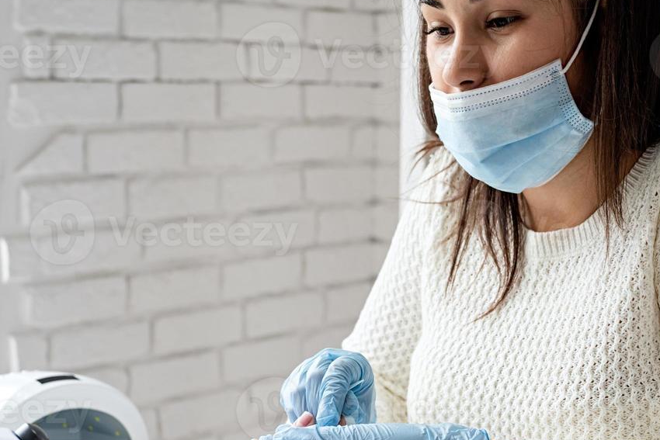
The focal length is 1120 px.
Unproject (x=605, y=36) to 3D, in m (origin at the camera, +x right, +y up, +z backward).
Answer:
(0.32, 0.21, -1.33)

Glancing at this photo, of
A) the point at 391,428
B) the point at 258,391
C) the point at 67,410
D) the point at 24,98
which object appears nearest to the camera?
the point at 391,428

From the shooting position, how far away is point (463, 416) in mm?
1385

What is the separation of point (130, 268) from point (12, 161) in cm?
34

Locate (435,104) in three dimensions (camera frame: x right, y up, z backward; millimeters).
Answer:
(130, 142, -1388)

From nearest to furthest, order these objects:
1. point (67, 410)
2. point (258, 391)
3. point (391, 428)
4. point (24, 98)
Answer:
1. point (391, 428)
2. point (67, 410)
3. point (24, 98)
4. point (258, 391)

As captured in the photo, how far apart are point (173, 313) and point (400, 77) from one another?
0.85 meters

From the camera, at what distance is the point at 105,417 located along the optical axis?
1495mm

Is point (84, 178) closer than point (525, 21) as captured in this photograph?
No

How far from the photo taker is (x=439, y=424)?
1210 mm

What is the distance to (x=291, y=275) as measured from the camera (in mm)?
2553

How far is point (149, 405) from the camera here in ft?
7.36

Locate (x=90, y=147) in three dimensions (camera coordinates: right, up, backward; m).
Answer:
(-0.45, 0.13, -2.10)

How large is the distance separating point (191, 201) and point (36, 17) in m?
0.50

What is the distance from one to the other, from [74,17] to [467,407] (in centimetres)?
110

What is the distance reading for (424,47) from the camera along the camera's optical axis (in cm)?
149

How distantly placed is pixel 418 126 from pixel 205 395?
32.9 inches

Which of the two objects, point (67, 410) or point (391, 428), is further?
point (67, 410)

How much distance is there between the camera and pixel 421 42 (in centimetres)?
149

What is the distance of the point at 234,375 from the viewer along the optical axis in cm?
243

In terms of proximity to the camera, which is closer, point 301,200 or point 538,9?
point 538,9

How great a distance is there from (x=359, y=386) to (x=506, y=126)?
36cm

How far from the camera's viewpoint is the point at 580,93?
1.36 meters
